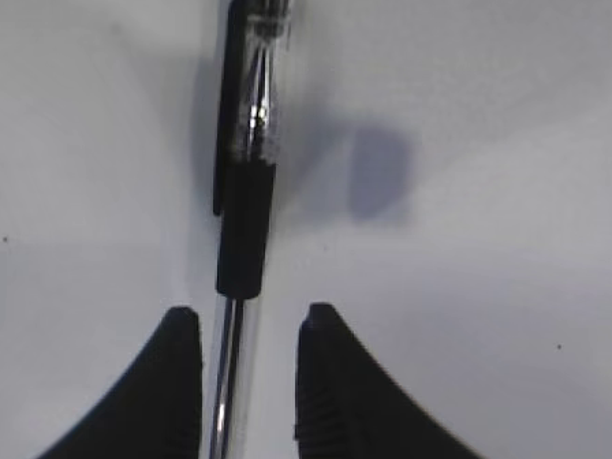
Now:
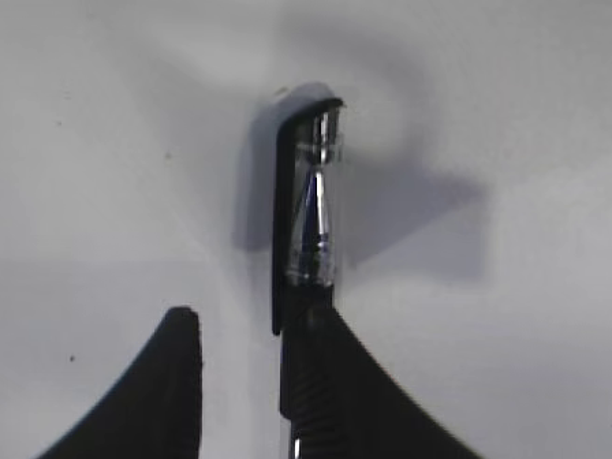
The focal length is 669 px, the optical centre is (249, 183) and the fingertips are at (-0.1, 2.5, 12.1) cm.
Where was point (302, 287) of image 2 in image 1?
[246, 163]
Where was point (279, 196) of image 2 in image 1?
[227, 73]
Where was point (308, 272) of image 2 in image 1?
[251, 148]
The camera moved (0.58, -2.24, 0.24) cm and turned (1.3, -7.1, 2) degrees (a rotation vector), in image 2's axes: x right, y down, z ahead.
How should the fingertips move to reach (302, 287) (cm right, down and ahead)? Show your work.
Match in image 1: (246, 163)
Lens distortion: small
Corrected for the turn = (246, 163) rotated by (-1.3, 7.1, -2) degrees = (329, 177)
Disparity in y = 177 − 287 = -110 px
Pixels from centre = 177 − 183 = -6 px
Depth = (focal length × move down − pixels from centre × move ahead) / disparity = (669 × (-2.24) − (-6) × 0.24) / (-110) = (-1498.56 − (-1.44)) / (-110) = -1497.12 / (-110) = 13.6 cm
Right of the camera = (x − centre x) × depth / focal length = (302 − 249) × 13.6 / 669 = 1.1 cm
Down from the camera = (y − centre y) × depth / focal length = (287 − 183) × 13.6 / 669 = 2.1 cm
From the fingertips = (right, down, depth) − fingertips = (1.1, 2.1, 13.6) − (-0.1, 2.5, 12.1) = (1.2, -0.4, 1.5) cm
Would the fingertips close on that exact spot? no
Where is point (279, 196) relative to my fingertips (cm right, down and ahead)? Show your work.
Match in image 1: (227, 73)
Lens distortion: small
Corrected for the turn = (227, 73) rotated by (-1.3, 7.1, -2) degrees = (306, 88)
Disparity in y = 88 − 196 = -108 px
Pixels from centre = 88 − 183 = -95 px
Depth = (focal length × move down − pixels from centre × move ahead) / disparity = (669 × (-2.24) − (-95) × 0.24) / (-108) = (-1498.56 − (-22.8)) / (-108) = -1475.76 / (-108) = 13.7 cm
Right of the camera = (x − centre x) × depth / focal length = (279 − 249) × 13.7 / 669 = 0.6 cm
Down from the camera = (y − centre y) × depth / focal length = (196 − 183) × 13.7 / 669 = 0.3 cm
From the fingertips = (right, down, depth) − fingertips = (0.6, 0.3, 13.7) − (-0.1, 2.5, 12.1) = (0.7, -2.2, 1.6) cm
Would the fingertips close on that exact spot? no
